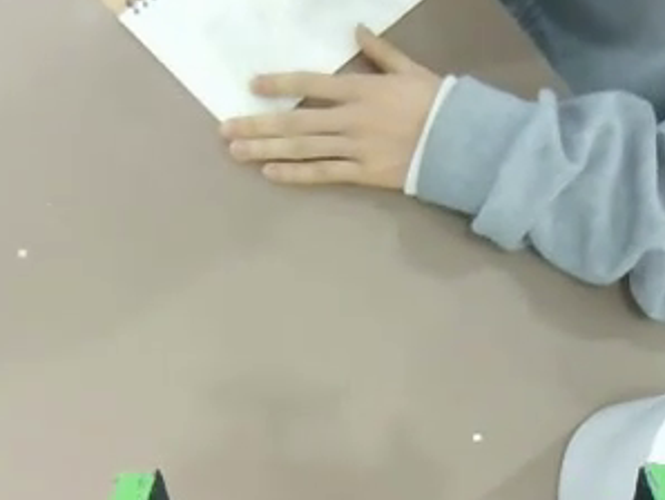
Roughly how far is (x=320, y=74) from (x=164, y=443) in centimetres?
26.0

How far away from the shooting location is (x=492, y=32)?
59.0 centimetres

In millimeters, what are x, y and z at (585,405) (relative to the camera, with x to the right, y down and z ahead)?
(170, 105, 524)

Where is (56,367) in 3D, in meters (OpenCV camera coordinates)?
(-0.181, 0.073, 0.508)

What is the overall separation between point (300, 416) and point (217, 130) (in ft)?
0.657

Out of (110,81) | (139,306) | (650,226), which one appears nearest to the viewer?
(650,226)

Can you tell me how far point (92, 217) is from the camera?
21.00 inches

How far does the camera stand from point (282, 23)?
1.893 feet

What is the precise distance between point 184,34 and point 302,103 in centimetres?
10.3

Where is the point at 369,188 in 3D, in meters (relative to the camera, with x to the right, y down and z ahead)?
(0.024, -0.042, 0.551)

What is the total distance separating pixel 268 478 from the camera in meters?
0.499

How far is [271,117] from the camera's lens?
0.540m

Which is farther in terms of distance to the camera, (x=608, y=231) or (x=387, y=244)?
(x=387, y=244)

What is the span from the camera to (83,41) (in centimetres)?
56.4

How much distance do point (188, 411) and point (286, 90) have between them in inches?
8.70

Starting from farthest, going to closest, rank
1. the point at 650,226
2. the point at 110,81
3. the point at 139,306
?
the point at 110,81 > the point at 139,306 > the point at 650,226

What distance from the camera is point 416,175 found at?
1.724 ft

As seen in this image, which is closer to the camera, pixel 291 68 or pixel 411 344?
pixel 411 344

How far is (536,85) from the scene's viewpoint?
22.94 inches

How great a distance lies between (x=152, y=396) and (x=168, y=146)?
16.7cm

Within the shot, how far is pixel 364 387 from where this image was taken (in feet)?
1.697

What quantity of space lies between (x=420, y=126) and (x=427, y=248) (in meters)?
0.083
